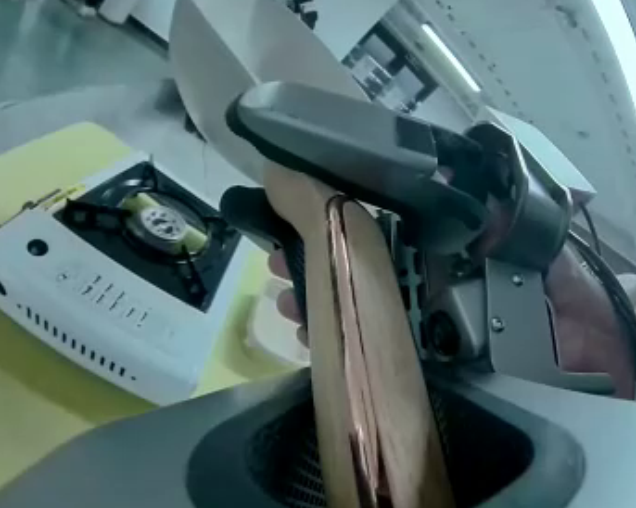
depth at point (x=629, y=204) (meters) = 2.2
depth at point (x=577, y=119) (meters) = 2.1
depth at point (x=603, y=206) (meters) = 2.8
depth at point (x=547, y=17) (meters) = 1.4
